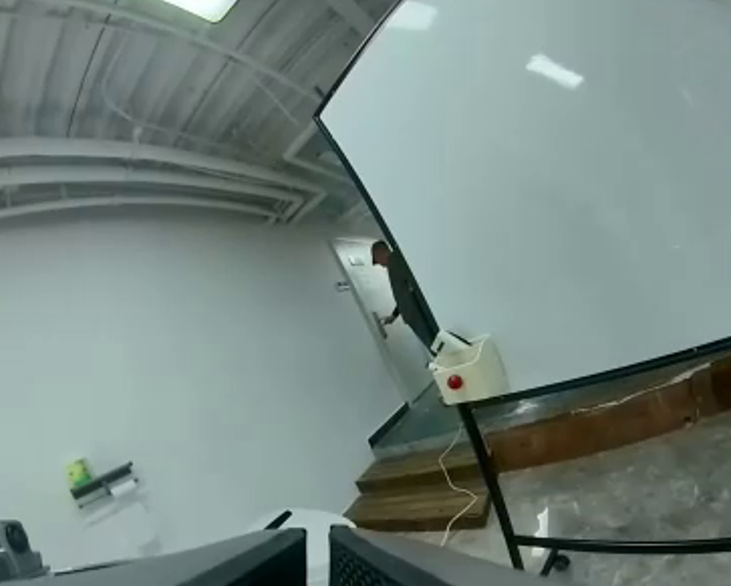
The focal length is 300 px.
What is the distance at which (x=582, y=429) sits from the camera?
4.654 feet

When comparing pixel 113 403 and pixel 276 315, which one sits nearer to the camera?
pixel 113 403

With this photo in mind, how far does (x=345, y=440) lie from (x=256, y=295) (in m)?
1.282

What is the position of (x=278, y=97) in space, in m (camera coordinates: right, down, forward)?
(-0.541, -1.372, 1.992)

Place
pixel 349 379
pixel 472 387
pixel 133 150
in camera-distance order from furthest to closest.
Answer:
1. pixel 349 379
2. pixel 133 150
3. pixel 472 387

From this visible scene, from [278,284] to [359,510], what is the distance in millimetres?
1810

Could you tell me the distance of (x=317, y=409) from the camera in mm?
2036

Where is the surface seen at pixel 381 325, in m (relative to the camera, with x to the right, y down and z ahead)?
(0.183, 0.352, 3.415)

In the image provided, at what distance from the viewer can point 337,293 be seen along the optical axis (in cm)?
306.7

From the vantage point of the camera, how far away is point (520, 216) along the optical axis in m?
0.577

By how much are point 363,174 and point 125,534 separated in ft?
5.257

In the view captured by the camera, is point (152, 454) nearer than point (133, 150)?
Yes

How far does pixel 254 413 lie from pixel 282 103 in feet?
6.934

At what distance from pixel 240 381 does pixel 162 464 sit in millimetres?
685

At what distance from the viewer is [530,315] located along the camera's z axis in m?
0.592

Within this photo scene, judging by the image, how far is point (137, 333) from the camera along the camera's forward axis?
4.358ft

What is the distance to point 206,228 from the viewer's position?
2.136 meters

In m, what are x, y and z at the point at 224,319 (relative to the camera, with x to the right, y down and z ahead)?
(-0.898, 0.140, 1.831)

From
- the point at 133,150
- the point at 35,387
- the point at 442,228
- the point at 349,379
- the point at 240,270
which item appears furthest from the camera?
the point at 349,379

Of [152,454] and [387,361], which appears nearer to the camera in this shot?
[152,454]

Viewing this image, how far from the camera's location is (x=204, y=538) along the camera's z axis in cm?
99.0

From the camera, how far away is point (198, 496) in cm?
109.7

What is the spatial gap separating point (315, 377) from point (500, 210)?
6.191 ft
